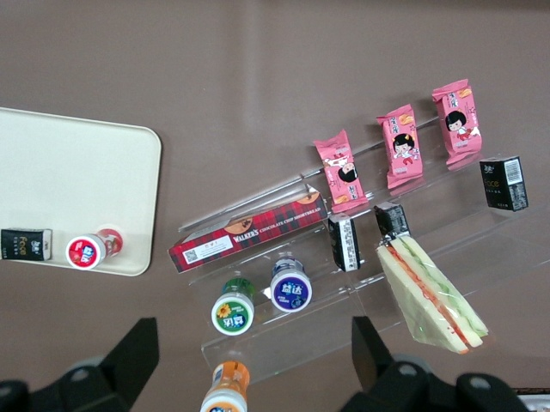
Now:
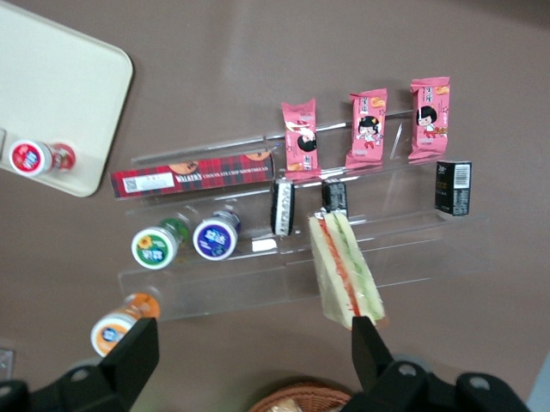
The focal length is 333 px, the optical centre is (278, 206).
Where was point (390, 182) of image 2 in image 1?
[431, 189]
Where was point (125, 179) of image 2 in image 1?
[184, 252]
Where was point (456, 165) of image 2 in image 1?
[505, 162]
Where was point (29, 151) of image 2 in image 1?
[84, 245]
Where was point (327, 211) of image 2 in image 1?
[392, 237]
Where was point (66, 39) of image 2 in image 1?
[92, 130]
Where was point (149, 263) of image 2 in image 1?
[232, 330]
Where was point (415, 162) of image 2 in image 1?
[456, 166]
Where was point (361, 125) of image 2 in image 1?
[395, 145]
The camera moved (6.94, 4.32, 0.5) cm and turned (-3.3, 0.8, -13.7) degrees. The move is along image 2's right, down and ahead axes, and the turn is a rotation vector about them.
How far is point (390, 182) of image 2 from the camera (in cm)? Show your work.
In image 1: (431, 189)
Lens distortion: small
Corrected for the turn = (431, 189) rotated by (3.3, -0.8, 13.7) degrees = (428, 206)
Disparity in x = 428 - 390 = 38 px
Pixels from centre = 428 - 278 = 150 px
Depth = (focal length * move right - pixels from centre * move ahead) / disparity = (333 * 6.94 - 150 * 0.5) / 38 = (2311.02 - 75) / 38 = 2236.02 / 38 = 58.8 cm
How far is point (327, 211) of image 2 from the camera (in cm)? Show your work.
In image 1: (392, 237)
Lens distortion: small
Corrected for the turn = (392, 237) rotated by (3.3, -0.8, 13.7) degrees = (378, 243)
Disparity in x = 378 - 327 = 51 px
Pixels from centre = 378 - 278 = 100 px
Depth = (focal length * move right - pixels from centre * move ahead) / disparity = (333 * 6.94 - 100 * 0.5) / 51 = (2311.02 - 50) / 51 = 2261.02 / 51 = 44.3 cm
